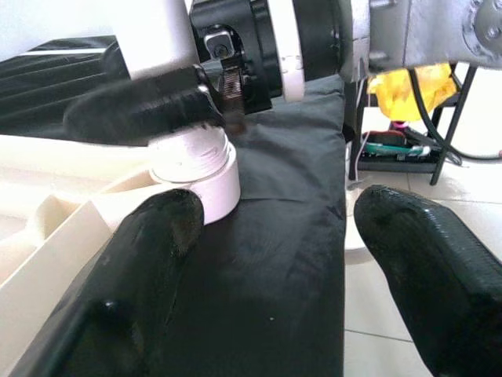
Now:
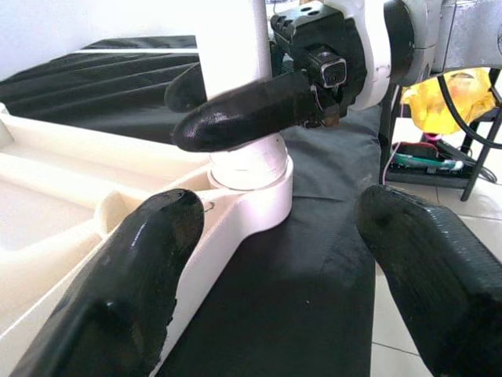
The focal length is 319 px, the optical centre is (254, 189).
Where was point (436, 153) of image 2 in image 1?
[404, 140]
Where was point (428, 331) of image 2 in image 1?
on the gripper
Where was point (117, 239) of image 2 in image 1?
on the gripper
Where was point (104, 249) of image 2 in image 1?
on the gripper
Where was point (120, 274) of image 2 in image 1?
on the gripper
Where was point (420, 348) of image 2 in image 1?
on the gripper
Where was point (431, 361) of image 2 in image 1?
on the gripper
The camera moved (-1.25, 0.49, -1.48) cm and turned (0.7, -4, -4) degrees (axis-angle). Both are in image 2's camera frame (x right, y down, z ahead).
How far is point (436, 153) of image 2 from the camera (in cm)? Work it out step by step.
Same point in image 1: (404, 140)
Lens distortion: small
Without the rotation = (404, 140) rotated by (-0.7, 4, 4) degrees = (435, 154)
Parallax in x = 435 − 436 = -1 px, too small to triangulate
Depth ≈ 86.7 cm
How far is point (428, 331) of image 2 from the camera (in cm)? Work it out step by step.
Same point in image 1: it moves with the camera, so can't triangulate
Depth ≈ 6.4 cm
